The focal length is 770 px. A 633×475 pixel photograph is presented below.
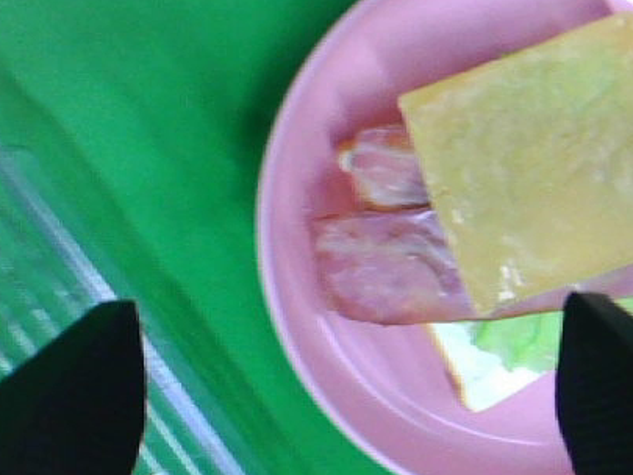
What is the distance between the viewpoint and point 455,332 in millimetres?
284

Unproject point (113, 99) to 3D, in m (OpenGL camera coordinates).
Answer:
(-0.075, 0.051, -0.283)

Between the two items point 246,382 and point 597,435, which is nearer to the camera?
point 597,435

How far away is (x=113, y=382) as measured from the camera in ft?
0.358

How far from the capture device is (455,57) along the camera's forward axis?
277mm

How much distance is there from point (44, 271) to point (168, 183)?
5.6 cm

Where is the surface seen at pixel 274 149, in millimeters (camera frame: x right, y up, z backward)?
(-14, 30, -257)

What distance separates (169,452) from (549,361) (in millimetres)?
147

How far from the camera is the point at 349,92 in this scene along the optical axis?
0.273m

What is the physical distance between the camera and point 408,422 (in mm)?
299

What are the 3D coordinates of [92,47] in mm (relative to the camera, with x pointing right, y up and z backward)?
(-81, 69, -279)

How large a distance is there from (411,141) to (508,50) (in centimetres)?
5.7

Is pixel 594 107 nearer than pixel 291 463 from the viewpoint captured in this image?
Yes

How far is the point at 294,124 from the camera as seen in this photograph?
261 mm

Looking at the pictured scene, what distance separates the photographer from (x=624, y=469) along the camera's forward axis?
101 mm

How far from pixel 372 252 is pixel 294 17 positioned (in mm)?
91

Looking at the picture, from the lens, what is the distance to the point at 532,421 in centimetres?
30.7

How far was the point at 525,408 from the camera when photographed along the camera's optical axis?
0.307m

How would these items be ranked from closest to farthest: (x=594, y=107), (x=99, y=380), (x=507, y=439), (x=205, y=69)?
(x=99, y=380)
(x=594, y=107)
(x=205, y=69)
(x=507, y=439)

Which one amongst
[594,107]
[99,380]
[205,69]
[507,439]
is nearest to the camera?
[99,380]

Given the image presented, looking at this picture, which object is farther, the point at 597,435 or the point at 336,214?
the point at 336,214

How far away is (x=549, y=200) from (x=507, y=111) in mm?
34

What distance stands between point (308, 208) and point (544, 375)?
114 millimetres
